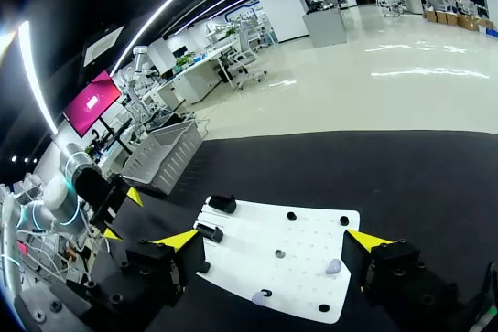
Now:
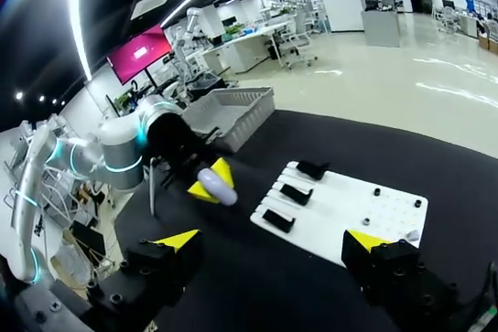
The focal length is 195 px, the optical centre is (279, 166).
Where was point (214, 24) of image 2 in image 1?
[166, 57]
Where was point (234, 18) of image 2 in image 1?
[185, 48]
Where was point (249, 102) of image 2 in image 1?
[181, 139]
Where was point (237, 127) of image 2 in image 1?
[163, 169]
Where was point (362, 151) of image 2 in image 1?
[280, 169]
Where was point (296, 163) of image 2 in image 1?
[209, 198]
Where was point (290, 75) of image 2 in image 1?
[243, 95]
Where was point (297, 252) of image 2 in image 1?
[218, 291]
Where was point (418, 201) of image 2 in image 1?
[344, 217]
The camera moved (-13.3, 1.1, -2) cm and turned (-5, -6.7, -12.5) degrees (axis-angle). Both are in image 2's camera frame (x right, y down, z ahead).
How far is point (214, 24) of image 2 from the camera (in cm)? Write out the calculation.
Match in image 1: (166, 57)
Lens distortion: too large to triangulate
Depth ≈ 489.2 cm
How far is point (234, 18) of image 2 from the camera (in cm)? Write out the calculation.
Match in image 1: (185, 48)
Lens distortion: too large to triangulate
Depth ≈ 473.8 cm
